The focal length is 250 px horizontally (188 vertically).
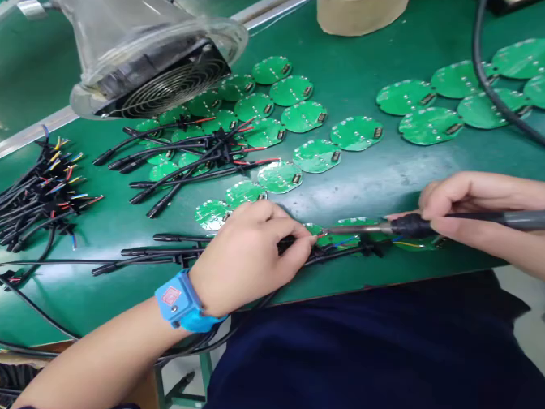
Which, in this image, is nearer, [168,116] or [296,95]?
[296,95]

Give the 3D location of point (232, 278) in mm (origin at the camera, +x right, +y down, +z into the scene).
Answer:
(-30, 70, 185)

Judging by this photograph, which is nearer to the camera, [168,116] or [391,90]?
[391,90]

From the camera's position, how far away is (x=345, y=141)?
0.851 feet

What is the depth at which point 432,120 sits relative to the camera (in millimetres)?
248

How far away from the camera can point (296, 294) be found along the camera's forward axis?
0.26 metres

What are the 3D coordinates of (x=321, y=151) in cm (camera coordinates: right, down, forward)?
(4.6, -7.1, 26.3)

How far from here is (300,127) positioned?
268 mm

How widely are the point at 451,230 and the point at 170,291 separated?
19.0cm

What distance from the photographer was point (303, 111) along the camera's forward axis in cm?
26.9

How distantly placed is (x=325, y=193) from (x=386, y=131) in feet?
0.30

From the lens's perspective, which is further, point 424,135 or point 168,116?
point 168,116

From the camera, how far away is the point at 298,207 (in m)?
0.27

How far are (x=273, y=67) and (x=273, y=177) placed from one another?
166mm

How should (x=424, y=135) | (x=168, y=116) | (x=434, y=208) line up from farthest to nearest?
(x=168, y=116) → (x=424, y=135) → (x=434, y=208)

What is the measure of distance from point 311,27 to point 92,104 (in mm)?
265

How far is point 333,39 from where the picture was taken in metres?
0.27

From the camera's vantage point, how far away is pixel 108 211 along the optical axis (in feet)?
1.01

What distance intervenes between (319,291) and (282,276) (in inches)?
2.73

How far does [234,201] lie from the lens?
0.27m

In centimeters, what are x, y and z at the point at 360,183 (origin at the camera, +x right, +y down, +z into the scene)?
(7.9, -2.6, 25.7)

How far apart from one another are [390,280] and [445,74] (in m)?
0.24

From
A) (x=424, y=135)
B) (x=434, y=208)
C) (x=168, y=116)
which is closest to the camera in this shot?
(x=434, y=208)
